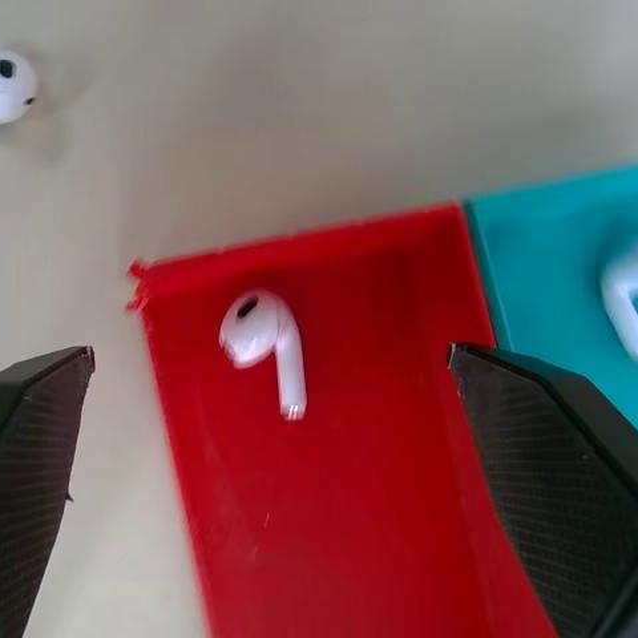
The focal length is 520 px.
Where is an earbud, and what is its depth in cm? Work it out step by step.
Pixel: (263, 340)
Edge pixels: (232, 306), (304, 380)
Apparent size = √((304 − 232)² + (380 − 306)²) = 103 px
True size ≈ 3.0 cm
Depth = focal length × true size / apparent size = 520 × 3.0 / 103 = 15.1 cm
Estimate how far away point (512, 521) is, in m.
0.08
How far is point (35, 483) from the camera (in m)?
0.07
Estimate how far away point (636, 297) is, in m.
0.17
